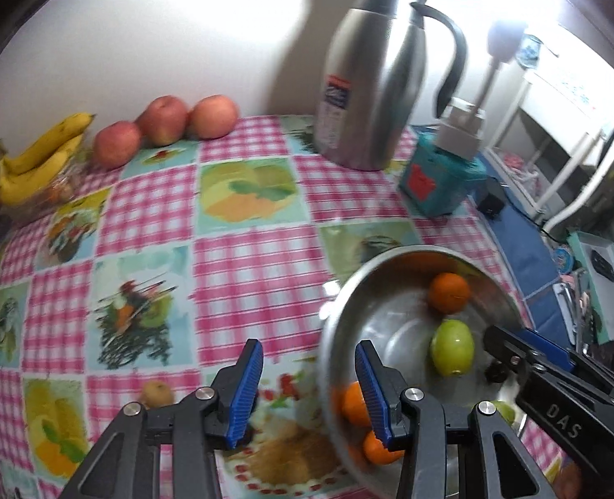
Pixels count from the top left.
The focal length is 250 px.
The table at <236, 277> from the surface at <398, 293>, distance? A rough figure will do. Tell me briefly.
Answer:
Roughly 149 millimeters in a straight line.
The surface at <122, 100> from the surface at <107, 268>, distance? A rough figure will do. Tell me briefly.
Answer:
Roughly 286 millimeters in a straight line.
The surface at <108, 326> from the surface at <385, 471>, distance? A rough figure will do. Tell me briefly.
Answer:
Roughly 266 millimeters in a straight line.
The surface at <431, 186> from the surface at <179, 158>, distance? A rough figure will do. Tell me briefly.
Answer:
Roughly 322 millimeters in a straight line.
